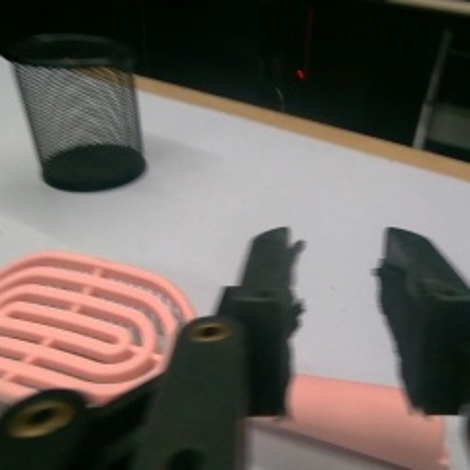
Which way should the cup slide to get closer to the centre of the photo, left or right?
right
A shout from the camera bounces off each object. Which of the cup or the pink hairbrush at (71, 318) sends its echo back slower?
the cup
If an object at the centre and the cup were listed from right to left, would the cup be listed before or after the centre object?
after
